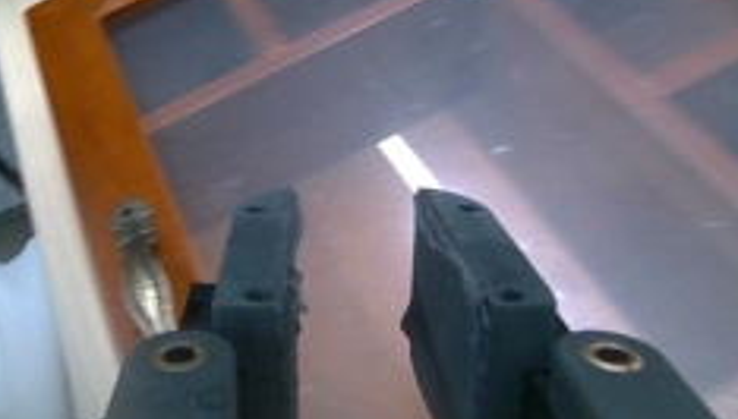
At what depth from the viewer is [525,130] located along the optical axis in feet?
0.713

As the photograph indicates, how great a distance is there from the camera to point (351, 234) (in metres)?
0.206

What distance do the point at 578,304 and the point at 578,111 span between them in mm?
65

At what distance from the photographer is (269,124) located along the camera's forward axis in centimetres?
23.2

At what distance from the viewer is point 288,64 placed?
9.71 inches

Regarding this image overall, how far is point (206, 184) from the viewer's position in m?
0.221

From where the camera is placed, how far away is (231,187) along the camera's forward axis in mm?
219

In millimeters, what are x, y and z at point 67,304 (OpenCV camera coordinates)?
(-101, 32, 221)

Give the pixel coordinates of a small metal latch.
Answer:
(146, 263)

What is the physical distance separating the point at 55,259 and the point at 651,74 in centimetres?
20.6

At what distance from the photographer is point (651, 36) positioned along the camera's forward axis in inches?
9.05

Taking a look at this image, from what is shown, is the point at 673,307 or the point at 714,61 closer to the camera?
the point at 673,307

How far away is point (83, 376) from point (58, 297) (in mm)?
32

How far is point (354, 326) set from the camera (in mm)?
190

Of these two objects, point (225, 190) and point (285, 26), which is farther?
point (285, 26)

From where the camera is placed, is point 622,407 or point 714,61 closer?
point 622,407

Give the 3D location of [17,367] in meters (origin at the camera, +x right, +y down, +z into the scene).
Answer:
(-0.154, 0.069, 0.286)

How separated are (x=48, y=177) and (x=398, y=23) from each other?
0.144 metres
